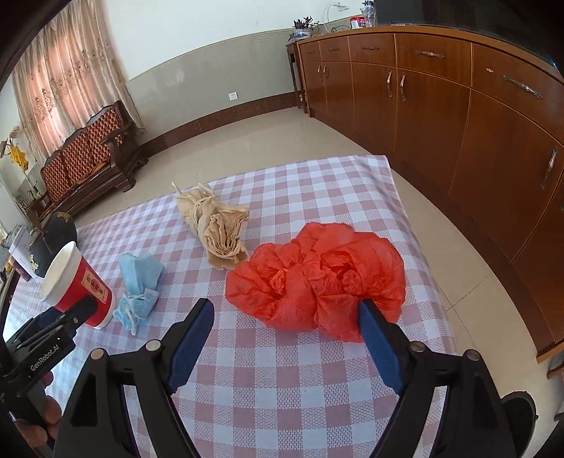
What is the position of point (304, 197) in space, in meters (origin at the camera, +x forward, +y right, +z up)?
(0.226, 0.021, 0.048)

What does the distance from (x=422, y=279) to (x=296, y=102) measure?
2502 millimetres

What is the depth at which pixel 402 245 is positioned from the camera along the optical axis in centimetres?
16.3

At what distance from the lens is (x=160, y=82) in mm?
1477

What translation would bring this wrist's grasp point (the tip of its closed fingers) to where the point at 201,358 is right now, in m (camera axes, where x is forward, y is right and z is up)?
(0.003, -0.061, -0.046)

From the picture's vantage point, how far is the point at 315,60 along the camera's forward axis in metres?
1.151

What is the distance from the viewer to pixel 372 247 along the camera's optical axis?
110 mm

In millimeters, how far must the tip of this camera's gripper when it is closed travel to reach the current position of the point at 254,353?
42

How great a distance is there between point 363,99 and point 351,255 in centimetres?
120.9

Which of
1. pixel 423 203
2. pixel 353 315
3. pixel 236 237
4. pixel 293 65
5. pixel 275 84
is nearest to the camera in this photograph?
pixel 353 315

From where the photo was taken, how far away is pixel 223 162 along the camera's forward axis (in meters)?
1.425

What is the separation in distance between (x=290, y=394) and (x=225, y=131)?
2247 mm

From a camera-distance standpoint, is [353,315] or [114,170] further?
[114,170]

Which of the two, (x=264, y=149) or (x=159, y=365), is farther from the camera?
(x=264, y=149)

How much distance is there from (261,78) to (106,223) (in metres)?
2.234

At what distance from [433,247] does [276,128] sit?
5.126 ft

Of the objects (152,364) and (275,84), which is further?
(275,84)

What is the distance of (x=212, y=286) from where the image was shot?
173 mm

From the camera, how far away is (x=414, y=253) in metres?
0.160

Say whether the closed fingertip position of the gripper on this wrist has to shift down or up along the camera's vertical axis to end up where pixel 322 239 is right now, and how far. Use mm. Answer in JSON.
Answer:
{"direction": "up", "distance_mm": 39}

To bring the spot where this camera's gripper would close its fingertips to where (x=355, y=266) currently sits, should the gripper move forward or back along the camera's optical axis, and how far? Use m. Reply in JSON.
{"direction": "back", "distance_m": 0.024}

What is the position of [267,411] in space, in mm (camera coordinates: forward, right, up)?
(102, -10, -102)

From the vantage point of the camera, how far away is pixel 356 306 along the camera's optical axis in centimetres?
10.4

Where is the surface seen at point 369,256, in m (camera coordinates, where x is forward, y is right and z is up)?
(0.107, 0.045, -0.007)

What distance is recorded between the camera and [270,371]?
120 mm

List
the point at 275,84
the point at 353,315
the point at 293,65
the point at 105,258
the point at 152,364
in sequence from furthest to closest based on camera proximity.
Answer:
the point at 275,84, the point at 293,65, the point at 105,258, the point at 353,315, the point at 152,364

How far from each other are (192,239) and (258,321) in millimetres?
123
